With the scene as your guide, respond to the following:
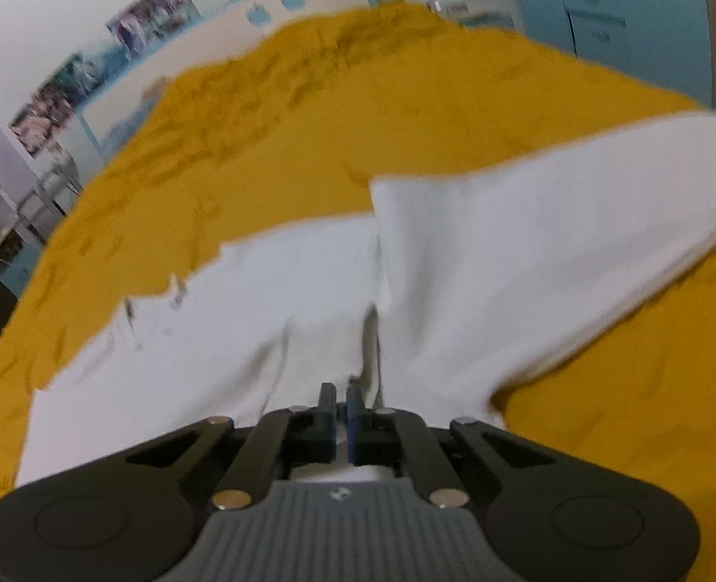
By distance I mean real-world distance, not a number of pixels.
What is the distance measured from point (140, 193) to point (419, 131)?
2.771 feet

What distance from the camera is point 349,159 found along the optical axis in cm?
41.2

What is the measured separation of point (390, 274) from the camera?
0.782 ft

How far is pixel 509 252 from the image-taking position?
220mm

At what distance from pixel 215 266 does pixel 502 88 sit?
1.423ft

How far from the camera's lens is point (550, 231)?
0.219 meters

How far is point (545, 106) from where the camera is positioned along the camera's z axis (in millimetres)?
347

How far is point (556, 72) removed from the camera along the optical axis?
0.421 meters

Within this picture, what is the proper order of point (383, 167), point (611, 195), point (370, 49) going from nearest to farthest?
1. point (611, 195)
2. point (383, 167)
3. point (370, 49)

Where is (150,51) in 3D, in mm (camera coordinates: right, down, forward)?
(-995, -1193, 1313)

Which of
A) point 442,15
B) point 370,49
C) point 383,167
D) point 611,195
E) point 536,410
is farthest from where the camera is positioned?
point 442,15

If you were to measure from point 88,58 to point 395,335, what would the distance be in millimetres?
2123

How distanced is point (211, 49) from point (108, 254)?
131.2 centimetres

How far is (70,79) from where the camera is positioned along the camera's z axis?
1256mm

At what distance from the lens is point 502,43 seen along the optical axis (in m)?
0.613

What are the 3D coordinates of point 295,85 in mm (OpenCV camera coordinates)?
(-151, -521, 822)

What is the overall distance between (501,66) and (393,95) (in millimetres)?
193

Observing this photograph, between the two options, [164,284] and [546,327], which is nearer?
[546,327]

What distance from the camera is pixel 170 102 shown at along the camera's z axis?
1133 millimetres

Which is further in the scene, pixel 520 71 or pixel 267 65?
pixel 267 65

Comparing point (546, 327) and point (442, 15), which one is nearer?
point (546, 327)

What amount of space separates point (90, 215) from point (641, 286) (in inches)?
48.70

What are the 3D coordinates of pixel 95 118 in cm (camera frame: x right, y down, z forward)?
(-137.1, -93.6, 142.3)
